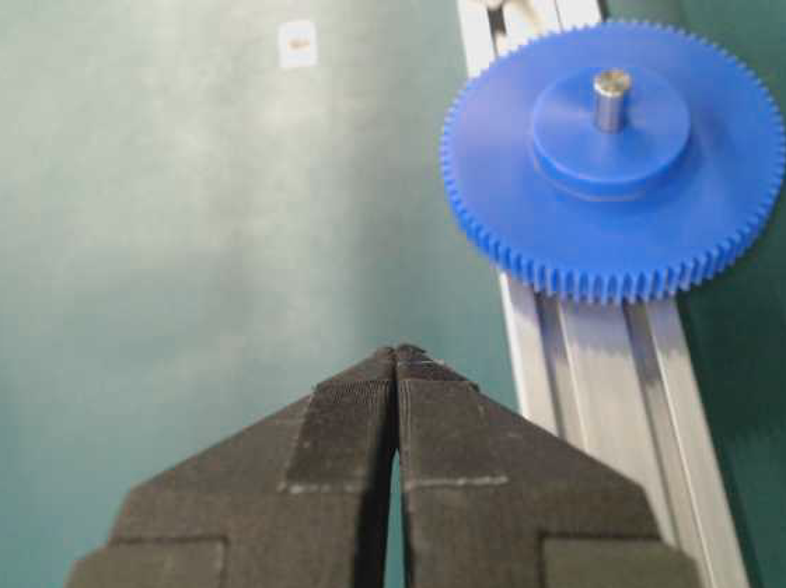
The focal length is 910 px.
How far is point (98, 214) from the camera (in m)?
0.406
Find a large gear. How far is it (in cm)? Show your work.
Location: (635, 213)
Edges: (449, 199), (783, 128)
Apparent span = √((783 - 449)² + (199 - 128)²) = 341 px
Physical span ≈ 11.5 cm
Distance = focal length · physical span / apparent span = 910 · 11.5 / 341 = 30.7 cm
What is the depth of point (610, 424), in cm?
31.5
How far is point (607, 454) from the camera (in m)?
0.310
